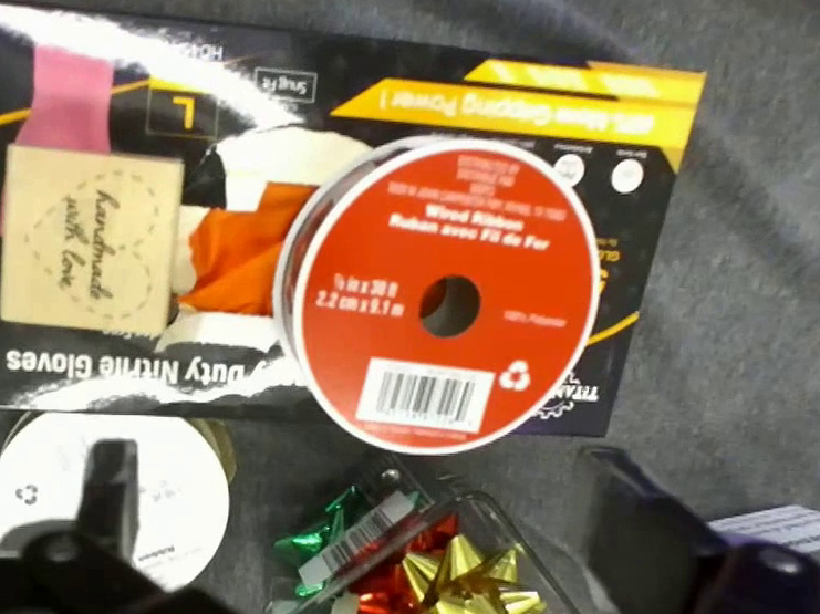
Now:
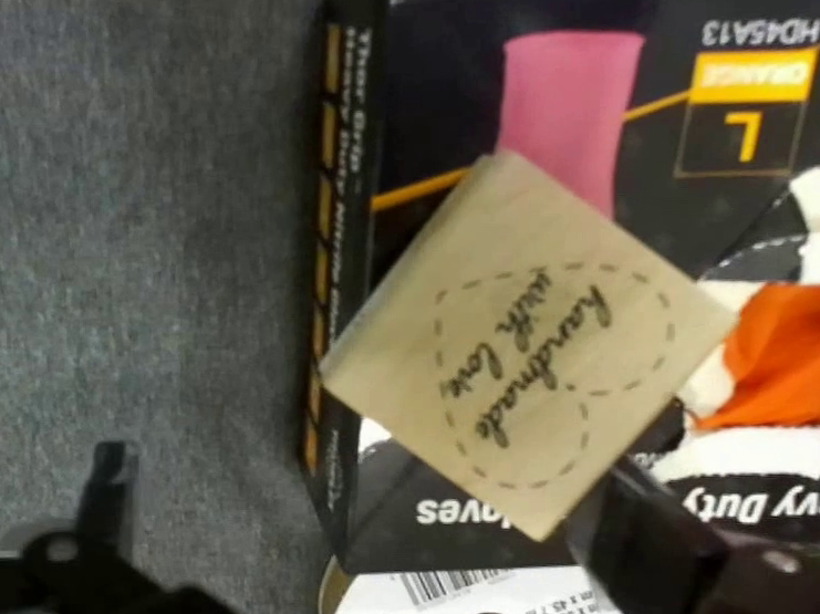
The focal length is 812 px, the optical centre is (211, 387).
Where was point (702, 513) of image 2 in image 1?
[204, 378]
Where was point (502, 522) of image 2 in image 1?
[68, 372]
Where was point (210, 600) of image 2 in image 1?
on the gripper
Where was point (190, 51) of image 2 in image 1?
out of view
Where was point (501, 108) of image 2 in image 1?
[34, 77]
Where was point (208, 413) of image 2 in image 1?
out of view
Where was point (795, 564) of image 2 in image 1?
on the gripper
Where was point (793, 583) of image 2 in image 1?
on the gripper
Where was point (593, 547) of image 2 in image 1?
on the gripper
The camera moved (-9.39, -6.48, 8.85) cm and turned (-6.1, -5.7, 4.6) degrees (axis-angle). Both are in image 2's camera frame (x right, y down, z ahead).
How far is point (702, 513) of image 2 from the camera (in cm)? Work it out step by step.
Match in image 1: (204, 378)
Lens distortion: small
With the camera's turn undone = (204, 378) rotated by (6.1, 5.7, -4.6) degrees = (281, 288)
Shift in x = 281 − 702 = -421 px
Pixels from centre = 281 − 211 = 70 px
Depth = (focal length × move right − pixels from centre × move ahead) / shift = (812 × (-9.39) − 70 × 8.85) / (-421) = (-7624.68 − 619.5) / (-421) = -8244.18 / (-421) = 19.6 cm
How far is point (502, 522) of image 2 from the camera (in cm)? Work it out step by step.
Match in image 1: (68, 372)
Lens distortion: small
With the camera's turn undone = (68, 372) rotated by (6.1, 5.7, -4.6) degrees = (145, 294)
Shift in x = 145 − 502 = -357 px
Pixels from centre = 145 − 211 = -66 px
Depth = (focal length × move right − pixels from centre × move ahead) / shift = (812 × (-9.39) − (-66) × 8.85) / (-357) = (-7624.68 − (-584.1)) / (-357) = -7040.58 / (-357) = 19.7 cm
